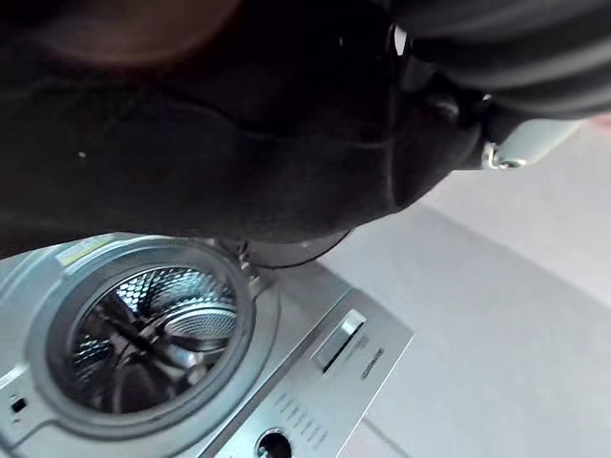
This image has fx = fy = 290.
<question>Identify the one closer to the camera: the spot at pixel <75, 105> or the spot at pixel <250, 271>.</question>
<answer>spot at pixel <75, 105></answer>
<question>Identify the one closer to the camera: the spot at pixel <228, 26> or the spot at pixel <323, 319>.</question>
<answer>spot at pixel <228, 26></answer>
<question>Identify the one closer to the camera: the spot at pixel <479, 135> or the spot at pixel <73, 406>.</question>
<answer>spot at pixel <479, 135></answer>
